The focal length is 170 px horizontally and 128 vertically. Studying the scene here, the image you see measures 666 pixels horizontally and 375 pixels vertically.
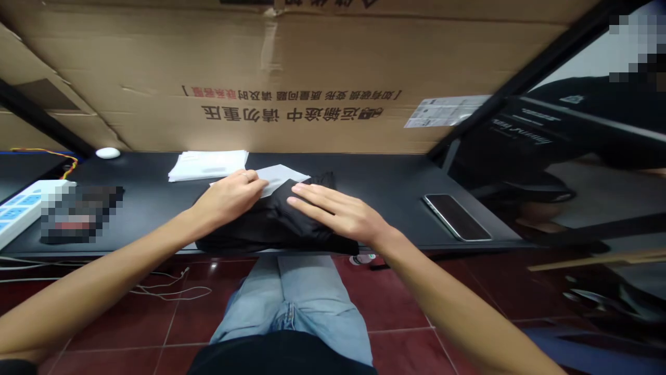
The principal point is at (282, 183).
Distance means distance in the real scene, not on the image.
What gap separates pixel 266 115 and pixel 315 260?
488 millimetres

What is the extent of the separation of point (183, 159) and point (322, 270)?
539mm

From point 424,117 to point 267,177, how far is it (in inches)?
19.79

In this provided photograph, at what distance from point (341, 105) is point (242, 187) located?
0.377 meters

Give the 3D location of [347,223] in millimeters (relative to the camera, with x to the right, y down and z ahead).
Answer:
(83, 67, 211)

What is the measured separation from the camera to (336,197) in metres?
0.242

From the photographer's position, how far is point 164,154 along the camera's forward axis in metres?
0.514

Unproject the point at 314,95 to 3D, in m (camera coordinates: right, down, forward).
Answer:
(0.075, -0.270, 0.385)

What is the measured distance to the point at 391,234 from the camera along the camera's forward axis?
0.816 ft

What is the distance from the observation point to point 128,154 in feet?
1.698

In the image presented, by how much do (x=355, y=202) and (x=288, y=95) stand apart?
34.0 cm

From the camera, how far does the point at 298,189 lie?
0.262 metres

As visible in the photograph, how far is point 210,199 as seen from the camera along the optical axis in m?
0.247

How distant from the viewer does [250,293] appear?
375 mm

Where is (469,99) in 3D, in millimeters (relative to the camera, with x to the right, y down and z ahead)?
(483, -285, 428)

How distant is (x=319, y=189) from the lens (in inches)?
10.31

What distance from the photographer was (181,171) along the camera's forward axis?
45.7 centimetres

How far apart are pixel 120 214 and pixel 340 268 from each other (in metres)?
1.194
